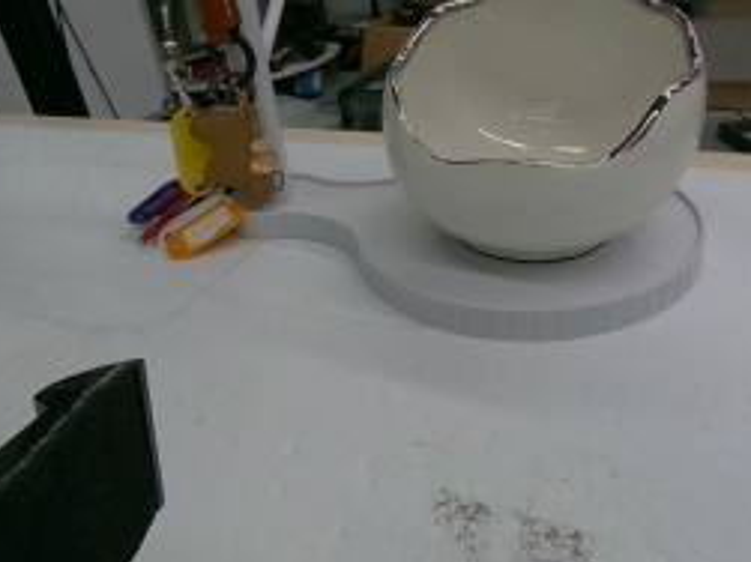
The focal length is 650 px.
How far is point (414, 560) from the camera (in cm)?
19.1
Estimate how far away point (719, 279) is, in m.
0.293
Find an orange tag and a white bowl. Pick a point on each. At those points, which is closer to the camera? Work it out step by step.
Orange tag: at (207, 222), depth ≈ 35.5 cm
White bowl: at (543, 112), depth ≈ 32.2 cm
Compare the depths: 32.2 < 35.5
Closer to the camera: white bowl
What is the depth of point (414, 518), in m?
0.203
